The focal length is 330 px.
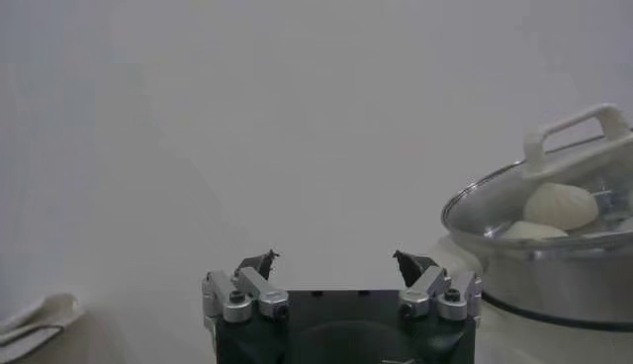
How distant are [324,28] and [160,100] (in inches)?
13.26

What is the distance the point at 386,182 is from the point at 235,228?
311 millimetres

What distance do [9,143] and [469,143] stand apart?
869 mm

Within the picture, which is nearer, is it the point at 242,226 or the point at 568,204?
the point at 568,204

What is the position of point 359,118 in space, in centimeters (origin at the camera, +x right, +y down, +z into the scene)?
(7.9, -12.5, 62.9)

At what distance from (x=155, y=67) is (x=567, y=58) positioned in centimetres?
77.5

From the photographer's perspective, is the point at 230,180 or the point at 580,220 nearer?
the point at 580,220

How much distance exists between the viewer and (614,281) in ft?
0.746

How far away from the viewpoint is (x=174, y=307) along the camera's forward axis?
65.3 cm

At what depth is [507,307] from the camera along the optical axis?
29.9 cm

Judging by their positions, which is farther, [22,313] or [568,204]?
[22,313]

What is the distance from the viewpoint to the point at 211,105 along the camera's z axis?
0.614m

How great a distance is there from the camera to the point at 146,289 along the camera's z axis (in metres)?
0.646

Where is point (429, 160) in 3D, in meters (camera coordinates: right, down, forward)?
(0.220, -0.045, 0.641)

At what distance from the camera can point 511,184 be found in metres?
0.434

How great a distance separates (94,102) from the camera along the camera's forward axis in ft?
1.969

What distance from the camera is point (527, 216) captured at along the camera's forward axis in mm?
414

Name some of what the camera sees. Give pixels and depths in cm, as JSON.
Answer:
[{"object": "baozi", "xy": [560, 205], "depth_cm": 37.5}, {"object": "cover", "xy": [579, 129], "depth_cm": 62.1}, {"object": "steamer", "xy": [554, 286], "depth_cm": 25.2}]
